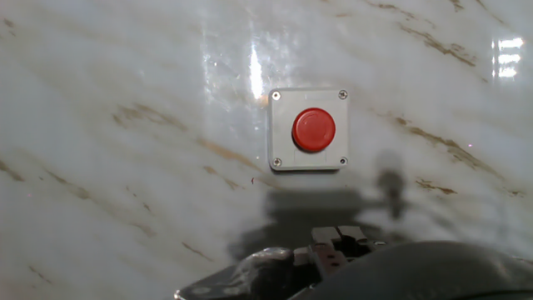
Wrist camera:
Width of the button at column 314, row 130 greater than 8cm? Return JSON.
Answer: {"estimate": false}
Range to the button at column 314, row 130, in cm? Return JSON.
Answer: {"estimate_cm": 30.4}
